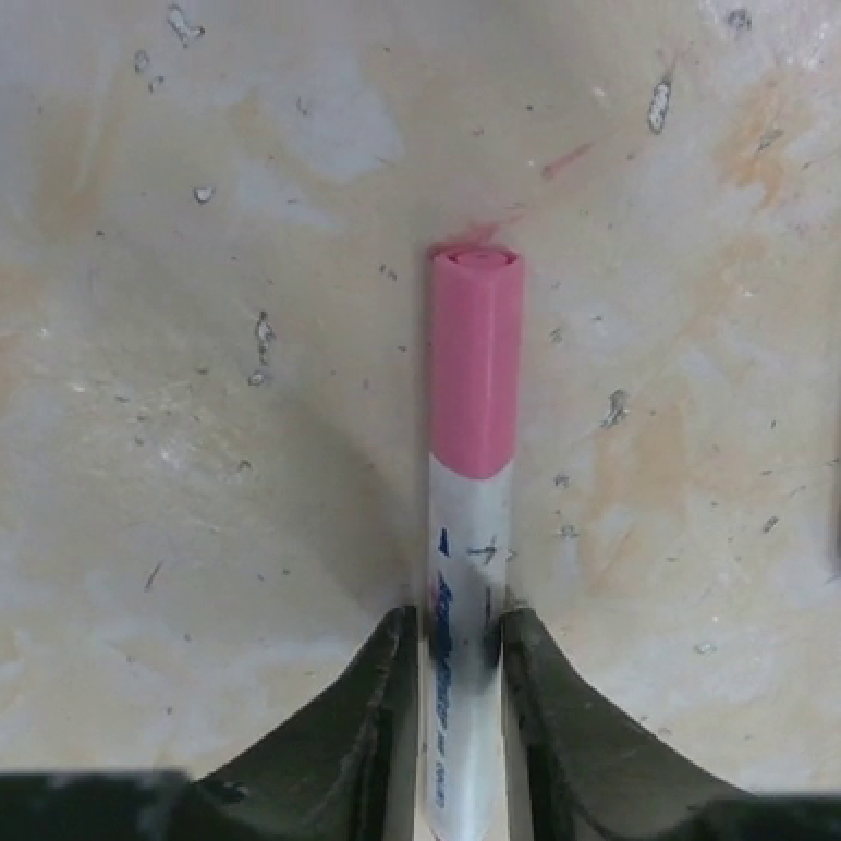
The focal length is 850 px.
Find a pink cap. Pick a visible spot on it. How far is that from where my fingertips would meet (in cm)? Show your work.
Where the fingertips would meet: at (465, 631), depth ≈ 14.9 cm
Pink cap: at (476, 279), depth ≈ 11.1 cm
Ahead = object depth - fingertip depth = 11.1 - 14.9 = -3.8 cm
Right of the fingertips ≈ 0.1 cm
Down from the fingertips ≈ -5.1 cm
Straight-line distance = sqrt(ahead^2 + right^2 + down^2) = sqrt((-3.8)^2 + 0.1^2 + (-5.1)^2) = 6.4 cm
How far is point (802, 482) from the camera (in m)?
0.143
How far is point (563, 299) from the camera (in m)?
0.121
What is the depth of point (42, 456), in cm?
12.7
